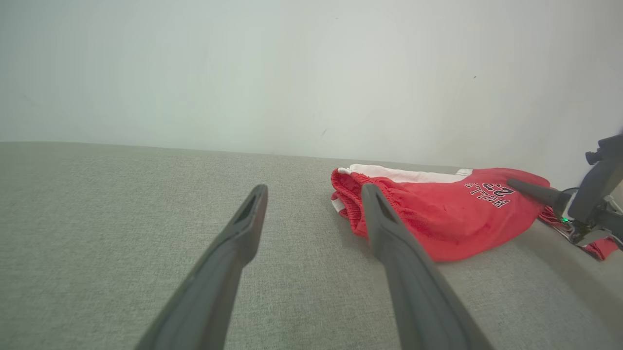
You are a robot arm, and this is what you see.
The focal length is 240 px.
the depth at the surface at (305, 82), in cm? 52.3
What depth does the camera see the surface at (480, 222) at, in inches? 11.6
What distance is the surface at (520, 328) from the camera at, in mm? 210
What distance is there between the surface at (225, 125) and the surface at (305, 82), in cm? 20.5
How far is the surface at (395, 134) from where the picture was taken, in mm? 648
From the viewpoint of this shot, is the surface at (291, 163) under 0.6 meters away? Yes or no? Yes.
